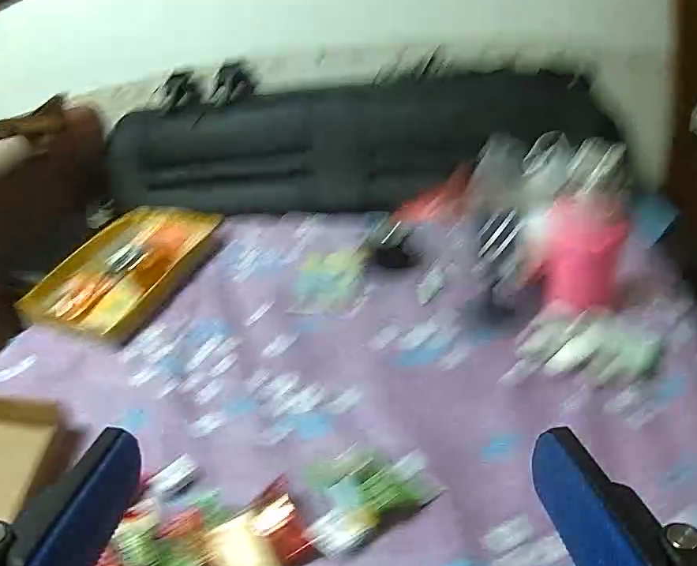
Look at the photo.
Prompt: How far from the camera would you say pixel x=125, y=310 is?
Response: The photo places pixel x=125, y=310 at a depth of 584 mm.

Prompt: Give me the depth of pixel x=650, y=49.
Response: The distance from the camera to pixel x=650, y=49 is 1394 mm.

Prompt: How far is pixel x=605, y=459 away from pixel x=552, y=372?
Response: Pixel x=552, y=372 lies at a distance from pixel x=605, y=459 of about 114 mm.

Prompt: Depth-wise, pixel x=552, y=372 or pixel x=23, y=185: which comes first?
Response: Comparing how far pixel x=552, y=372 and pixel x=23, y=185 are from the camera, the nearer is pixel x=552, y=372.

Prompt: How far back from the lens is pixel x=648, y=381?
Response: The distance from the camera to pixel x=648, y=381 is 404 mm.

